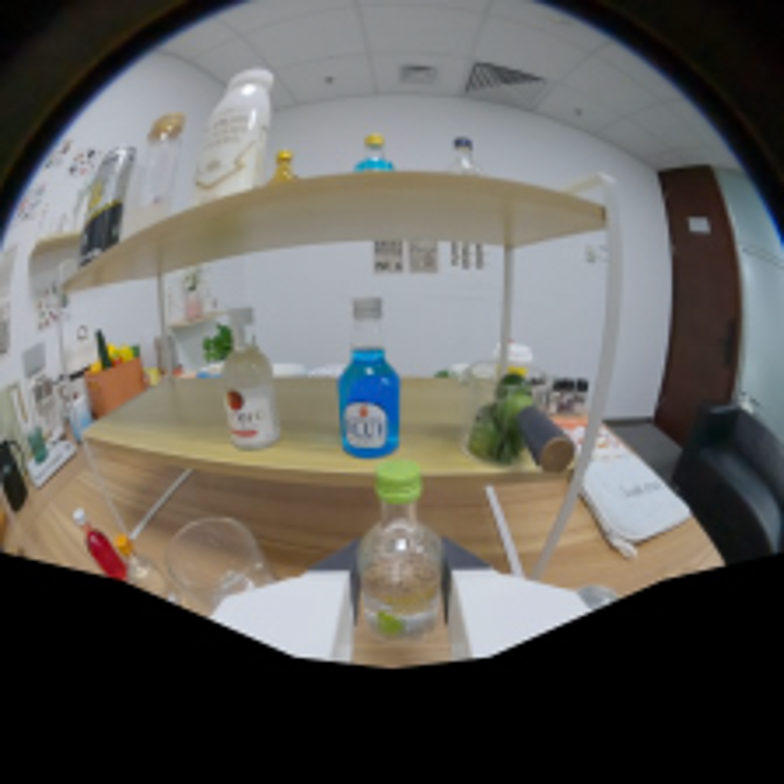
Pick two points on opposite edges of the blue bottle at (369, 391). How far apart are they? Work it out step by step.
True size ≈ 9.7 cm
Opposite edges: (369, 299), (369, 456)
Apparent size = 456 - 299 = 157 px
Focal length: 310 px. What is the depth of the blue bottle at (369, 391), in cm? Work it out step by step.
Distance from the camera = focal length × true size / apparent size = 310 × 9.7 / 157 = 19.2 cm
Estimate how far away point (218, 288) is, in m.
1.57
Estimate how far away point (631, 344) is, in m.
1.92
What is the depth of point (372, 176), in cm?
12.1
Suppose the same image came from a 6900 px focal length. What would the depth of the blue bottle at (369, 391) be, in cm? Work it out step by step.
Distance from the camera = focal length × true size / apparent size = 6900 × 9.7 / 157 = 426.3 cm
